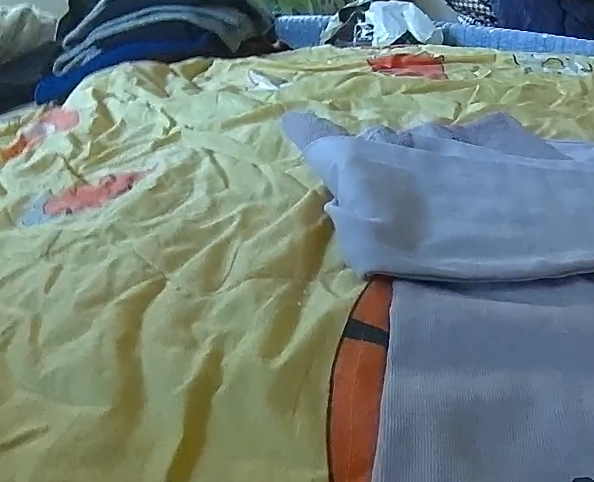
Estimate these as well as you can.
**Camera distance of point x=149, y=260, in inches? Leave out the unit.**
10.5

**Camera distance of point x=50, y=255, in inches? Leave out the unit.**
11.4

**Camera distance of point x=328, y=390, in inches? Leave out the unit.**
7.0

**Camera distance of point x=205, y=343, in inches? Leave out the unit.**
8.1

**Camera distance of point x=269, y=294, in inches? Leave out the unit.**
9.0

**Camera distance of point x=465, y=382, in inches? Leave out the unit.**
6.6

